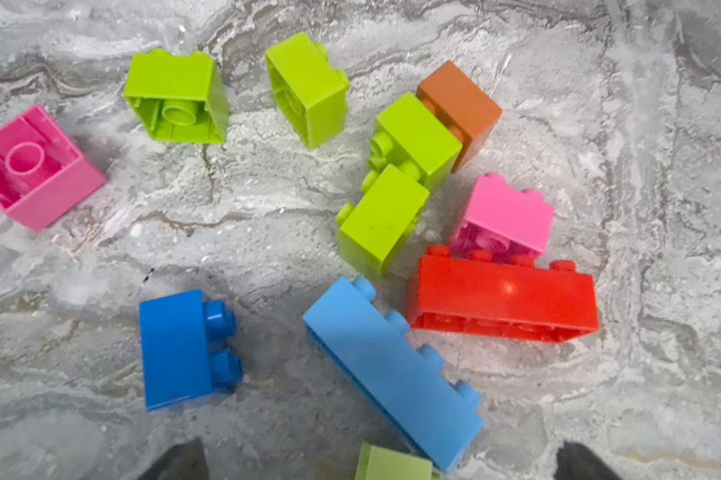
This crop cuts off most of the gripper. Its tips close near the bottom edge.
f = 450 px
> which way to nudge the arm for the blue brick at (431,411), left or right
right
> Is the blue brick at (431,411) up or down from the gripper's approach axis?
down
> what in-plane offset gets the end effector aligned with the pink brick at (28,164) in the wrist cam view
left: 13.6 cm, up: 2.8 cm
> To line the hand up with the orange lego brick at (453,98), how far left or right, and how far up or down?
right: 3.0 cm, up: 4.7 cm
